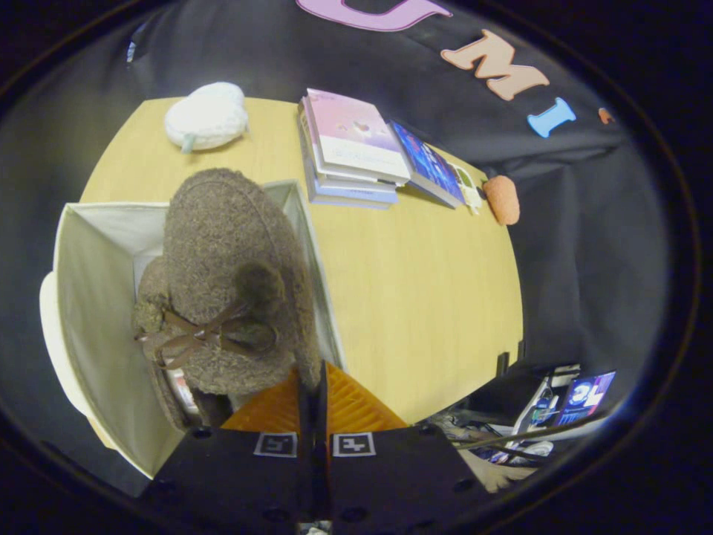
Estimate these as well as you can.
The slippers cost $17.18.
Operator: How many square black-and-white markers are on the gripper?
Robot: There are two square markers on the gripper.
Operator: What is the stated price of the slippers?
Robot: They cost $17.18.
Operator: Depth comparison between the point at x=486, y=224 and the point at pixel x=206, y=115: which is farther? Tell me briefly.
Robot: That would be the point at x=486, y=224.
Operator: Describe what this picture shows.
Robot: A fisheye view shows a gripper with orange fingers at a brown fuzzy slipper over a pale bin, with books and plush-looking items on a wooden table against a black cloth backdrop.
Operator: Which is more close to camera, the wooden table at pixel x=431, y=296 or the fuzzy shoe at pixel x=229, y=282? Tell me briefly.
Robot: The fuzzy shoe, it seems.
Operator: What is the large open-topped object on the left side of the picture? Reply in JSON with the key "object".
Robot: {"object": "pale storage bin"}
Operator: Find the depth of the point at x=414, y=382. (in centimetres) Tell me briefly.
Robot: Looks like 38.1 cm.
